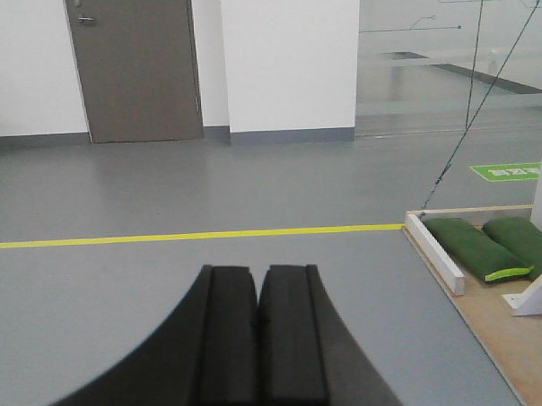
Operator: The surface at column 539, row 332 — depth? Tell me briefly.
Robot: The depth is 1.40m.
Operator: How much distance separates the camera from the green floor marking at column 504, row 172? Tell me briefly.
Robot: Close to 2.69m.
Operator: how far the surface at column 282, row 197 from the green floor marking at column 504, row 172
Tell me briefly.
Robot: Somewhere around 1.36m.
